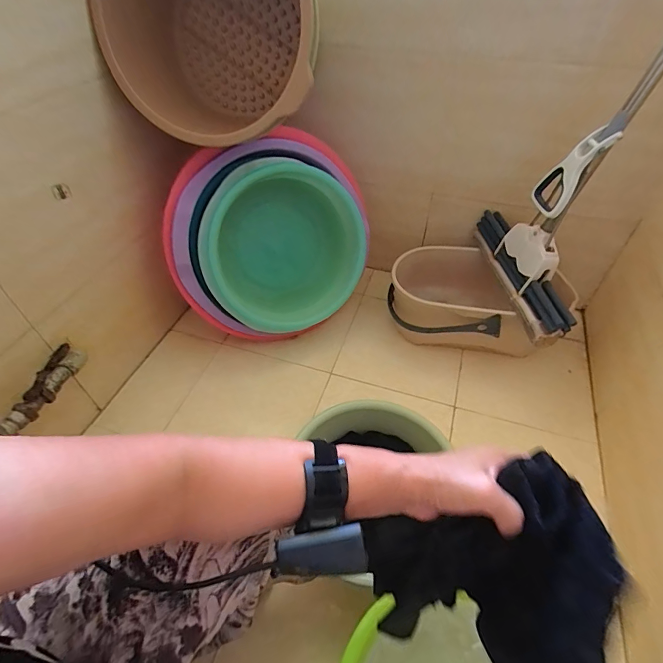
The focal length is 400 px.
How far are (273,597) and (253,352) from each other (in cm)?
53.4

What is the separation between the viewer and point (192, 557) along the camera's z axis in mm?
338

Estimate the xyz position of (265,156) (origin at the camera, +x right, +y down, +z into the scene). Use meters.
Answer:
(-0.142, -0.373, 0.843)

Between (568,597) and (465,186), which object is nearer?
(568,597)

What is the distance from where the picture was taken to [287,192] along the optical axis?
2.883ft

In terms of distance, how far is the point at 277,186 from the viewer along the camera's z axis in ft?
2.83

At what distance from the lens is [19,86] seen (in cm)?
53.7

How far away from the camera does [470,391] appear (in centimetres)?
92.5

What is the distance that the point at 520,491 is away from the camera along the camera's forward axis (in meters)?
0.32

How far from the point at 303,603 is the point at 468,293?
2.637ft

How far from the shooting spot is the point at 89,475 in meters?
0.24

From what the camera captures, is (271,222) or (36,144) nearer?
(36,144)

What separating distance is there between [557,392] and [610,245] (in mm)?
380

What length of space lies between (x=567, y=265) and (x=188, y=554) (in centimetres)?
106.2

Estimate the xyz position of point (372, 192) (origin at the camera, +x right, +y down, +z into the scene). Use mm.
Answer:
(112, -379, 1080)

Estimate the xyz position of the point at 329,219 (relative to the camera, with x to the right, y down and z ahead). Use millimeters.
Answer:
(-4, -269, 946)

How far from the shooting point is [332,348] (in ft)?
3.31

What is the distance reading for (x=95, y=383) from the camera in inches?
32.41

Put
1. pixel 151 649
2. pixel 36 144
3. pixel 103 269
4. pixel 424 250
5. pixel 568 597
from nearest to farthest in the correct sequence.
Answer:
1. pixel 568 597
2. pixel 151 649
3. pixel 36 144
4. pixel 103 269
5. pixel 424 250

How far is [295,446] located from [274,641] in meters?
0.46

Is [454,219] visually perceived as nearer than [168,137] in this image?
No

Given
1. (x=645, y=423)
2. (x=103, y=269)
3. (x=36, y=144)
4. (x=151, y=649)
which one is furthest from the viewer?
(x=103, y=269)

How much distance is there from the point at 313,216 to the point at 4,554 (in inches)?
32.89
